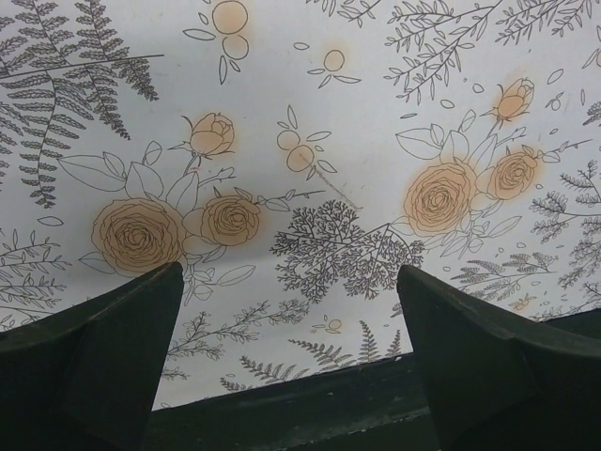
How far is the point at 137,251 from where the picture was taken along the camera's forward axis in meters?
0.168

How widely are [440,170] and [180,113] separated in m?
0.123

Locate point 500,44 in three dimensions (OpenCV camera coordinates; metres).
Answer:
(0.090, -0.080, 0.158)

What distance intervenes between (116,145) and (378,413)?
0.243 meters

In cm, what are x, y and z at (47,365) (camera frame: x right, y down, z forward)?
(-4.6, 2.6, 6.9)

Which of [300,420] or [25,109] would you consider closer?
[25,109]

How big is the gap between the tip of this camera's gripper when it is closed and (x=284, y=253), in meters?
0.035

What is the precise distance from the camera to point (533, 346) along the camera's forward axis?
6.8cm

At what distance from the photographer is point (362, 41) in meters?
0.146

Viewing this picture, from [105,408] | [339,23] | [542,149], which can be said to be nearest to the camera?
[105,408]

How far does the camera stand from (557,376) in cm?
6.0

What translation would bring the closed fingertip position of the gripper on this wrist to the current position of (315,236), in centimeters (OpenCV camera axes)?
(1.2, -1.4, 3.4)

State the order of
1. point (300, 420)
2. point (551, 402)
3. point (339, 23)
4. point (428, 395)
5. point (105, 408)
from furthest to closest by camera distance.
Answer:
1. point (300, 420)
2. point (339, 23)
3. point (428, 395)
4. point (105, 408)
5. point (551, 402)

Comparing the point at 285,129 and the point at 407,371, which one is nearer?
the point at 285,129

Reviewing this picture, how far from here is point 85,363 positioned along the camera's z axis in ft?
0.266

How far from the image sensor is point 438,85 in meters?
0.161

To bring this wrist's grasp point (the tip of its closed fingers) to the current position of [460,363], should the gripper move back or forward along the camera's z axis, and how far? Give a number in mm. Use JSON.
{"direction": "back", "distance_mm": 55}

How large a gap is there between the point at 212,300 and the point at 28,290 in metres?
0.083

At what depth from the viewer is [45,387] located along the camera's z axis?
0.224 ft

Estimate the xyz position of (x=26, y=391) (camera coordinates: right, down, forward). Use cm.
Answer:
(-4.6, 2.8, 6.4)

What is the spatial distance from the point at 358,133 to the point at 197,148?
7.0 cm

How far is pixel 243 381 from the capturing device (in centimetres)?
21.9

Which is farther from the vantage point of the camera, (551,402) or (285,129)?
(285,129)

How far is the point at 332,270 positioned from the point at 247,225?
0.173ft

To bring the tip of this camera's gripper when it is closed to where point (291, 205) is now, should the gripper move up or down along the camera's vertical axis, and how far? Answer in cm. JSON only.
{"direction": "up", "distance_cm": 2.9}

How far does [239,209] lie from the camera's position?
169 mm
